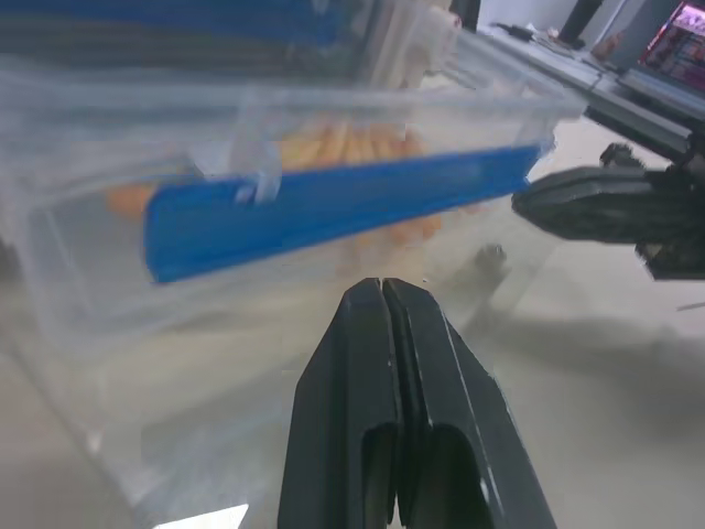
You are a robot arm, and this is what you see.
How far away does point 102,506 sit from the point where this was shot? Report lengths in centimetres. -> approximately 12.0 cm
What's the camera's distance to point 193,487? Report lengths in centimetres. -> approximately 12.9 cm
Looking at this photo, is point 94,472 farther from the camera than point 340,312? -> yes
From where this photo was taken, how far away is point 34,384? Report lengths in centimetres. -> approximately 13.8 cm
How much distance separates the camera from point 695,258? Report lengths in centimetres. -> approximately 19.0 cm
